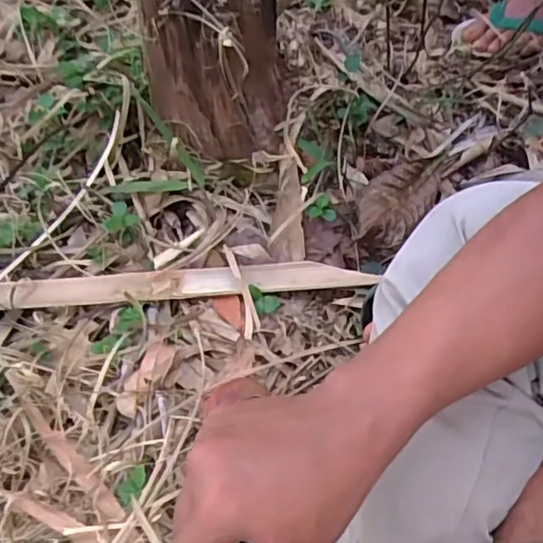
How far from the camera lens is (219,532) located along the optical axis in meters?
0.24

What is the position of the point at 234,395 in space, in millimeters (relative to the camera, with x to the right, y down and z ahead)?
(-24, 83, 369)

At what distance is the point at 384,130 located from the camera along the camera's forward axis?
0.72 meters

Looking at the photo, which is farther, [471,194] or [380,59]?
[380,59]

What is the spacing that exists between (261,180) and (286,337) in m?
0.19

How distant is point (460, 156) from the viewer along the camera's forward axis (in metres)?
0.68

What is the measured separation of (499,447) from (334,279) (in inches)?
11.55

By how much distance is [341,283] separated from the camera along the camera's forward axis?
0.59 metres

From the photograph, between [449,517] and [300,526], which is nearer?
[300,526]

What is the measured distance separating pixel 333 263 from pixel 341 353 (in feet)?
0.35

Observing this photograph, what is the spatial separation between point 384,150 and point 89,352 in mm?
422

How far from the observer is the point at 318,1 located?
861 mm

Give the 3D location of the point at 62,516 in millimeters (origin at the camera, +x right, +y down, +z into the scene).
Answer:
(-169, 200, 455)

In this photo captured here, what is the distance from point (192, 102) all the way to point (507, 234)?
409mm

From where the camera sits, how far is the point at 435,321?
0.29 metres

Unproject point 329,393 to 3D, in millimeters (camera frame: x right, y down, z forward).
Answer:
(31, 64, 288)

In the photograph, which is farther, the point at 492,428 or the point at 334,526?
the point at 492,428

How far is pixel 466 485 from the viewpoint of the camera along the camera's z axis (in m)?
0.32

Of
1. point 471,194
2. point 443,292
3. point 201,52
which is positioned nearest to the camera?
point 443,292

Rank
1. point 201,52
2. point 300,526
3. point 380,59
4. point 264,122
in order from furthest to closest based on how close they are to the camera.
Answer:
point 380,59 → point 264,122 → point 201,52 → point 300,526

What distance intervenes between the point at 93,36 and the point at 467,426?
2.568 ft

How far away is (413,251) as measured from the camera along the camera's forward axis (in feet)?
1.31

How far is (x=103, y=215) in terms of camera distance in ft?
2.18
